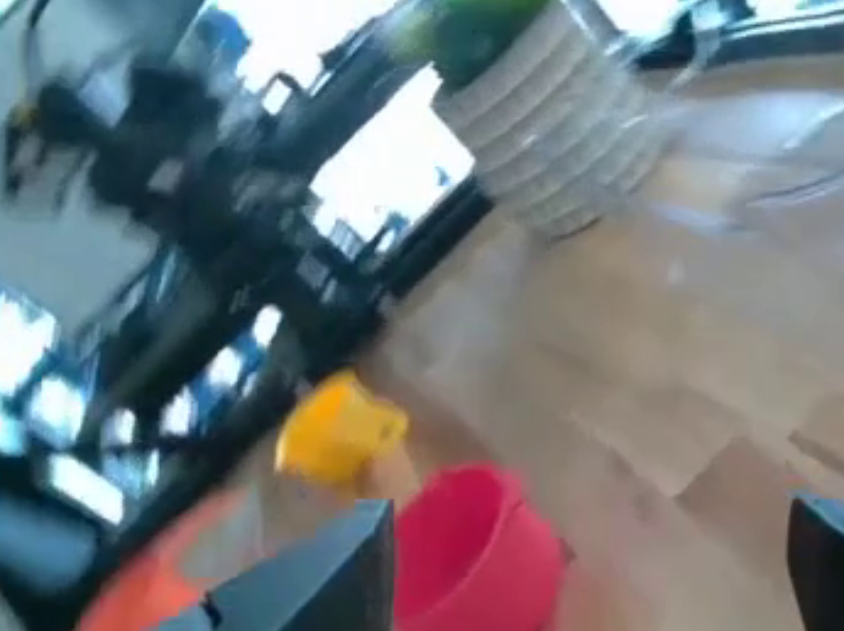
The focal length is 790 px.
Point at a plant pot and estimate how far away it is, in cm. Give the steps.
Position in the image: (541, 118)
Edges: (483, 185), (625, 68)
Size in the image = √((625 − 483)² + (185 − 68)²) = 184 px
Real size ≈ 12.3 cm
Distance from the camera = focal length × real size / size in the image = 790 × 12.3 / 184 = 52.8 cm
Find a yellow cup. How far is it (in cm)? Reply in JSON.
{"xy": [346, 426], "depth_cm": 49.4}
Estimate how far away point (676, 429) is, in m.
0.342
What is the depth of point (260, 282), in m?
0.690
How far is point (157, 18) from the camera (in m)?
1.180
